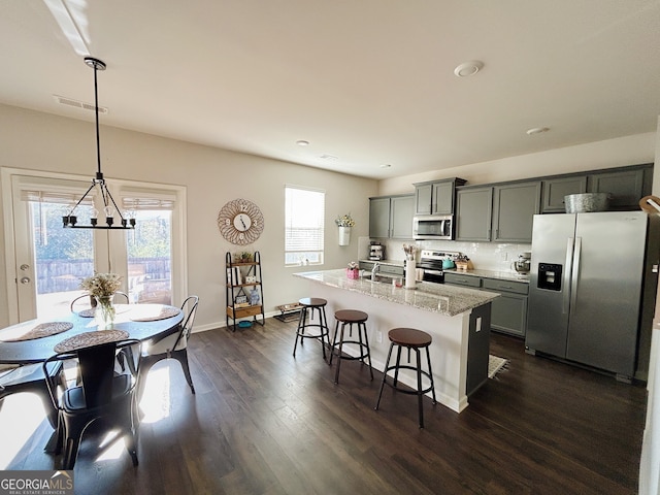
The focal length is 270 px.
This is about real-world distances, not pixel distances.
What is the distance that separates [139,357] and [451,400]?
8.50ft

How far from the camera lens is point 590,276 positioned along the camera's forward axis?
117 inches

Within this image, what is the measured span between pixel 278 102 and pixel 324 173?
2.84 meters

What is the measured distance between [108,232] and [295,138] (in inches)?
104

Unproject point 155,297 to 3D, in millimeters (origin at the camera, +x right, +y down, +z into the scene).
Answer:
(-2478, 709, 3797)

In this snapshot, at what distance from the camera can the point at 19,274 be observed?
9.61 ft

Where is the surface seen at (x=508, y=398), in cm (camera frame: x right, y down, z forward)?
(166, 140, 248)

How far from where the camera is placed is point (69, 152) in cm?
308

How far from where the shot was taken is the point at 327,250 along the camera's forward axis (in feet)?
18.4

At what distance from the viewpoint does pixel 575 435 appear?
2.03 m

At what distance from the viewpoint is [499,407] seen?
92.4 inches

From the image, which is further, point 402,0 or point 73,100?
point 73,100

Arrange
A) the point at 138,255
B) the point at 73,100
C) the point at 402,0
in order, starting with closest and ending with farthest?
the point at 402,0, the point at 73,100, the point at 138,255

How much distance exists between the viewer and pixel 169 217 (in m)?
3.86

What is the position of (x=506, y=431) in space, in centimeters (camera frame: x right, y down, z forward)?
(136, 142, 206)

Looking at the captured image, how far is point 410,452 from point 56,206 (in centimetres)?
436

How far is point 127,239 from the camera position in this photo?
3.53 meters

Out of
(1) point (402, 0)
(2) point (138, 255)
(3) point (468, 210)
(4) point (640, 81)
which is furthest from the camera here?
(3) point (468, 210)

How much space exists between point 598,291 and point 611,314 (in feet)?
0.82

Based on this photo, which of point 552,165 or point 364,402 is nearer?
point 364,402

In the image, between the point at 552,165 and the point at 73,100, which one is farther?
the point at 552,165

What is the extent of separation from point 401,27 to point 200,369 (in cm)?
349

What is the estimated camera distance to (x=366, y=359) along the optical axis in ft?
10.4
